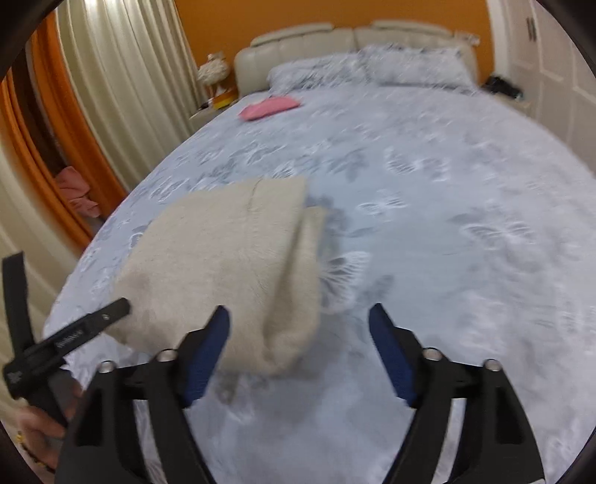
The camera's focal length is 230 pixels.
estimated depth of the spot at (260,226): 24.3cm.
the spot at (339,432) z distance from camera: 14.5cm.
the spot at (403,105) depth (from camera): 64.2cm.
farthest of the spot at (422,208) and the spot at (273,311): The spot at (422,208).
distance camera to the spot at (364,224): 29.3cm.
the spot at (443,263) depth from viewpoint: 22.6cm.
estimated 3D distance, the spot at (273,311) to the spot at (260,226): 9.3cm.
